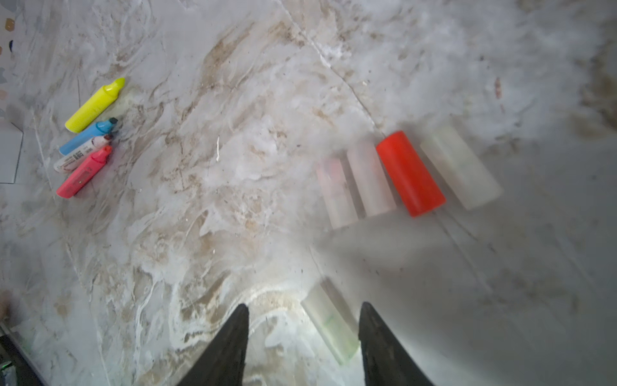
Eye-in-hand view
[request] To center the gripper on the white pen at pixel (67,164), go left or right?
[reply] I'd say left.
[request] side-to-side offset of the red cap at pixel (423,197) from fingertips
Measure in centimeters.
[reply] Roughly 5.3cm to the right.
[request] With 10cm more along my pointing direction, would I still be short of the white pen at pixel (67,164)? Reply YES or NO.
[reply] YES
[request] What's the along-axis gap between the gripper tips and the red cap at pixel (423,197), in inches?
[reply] About 1.0in, forward only.
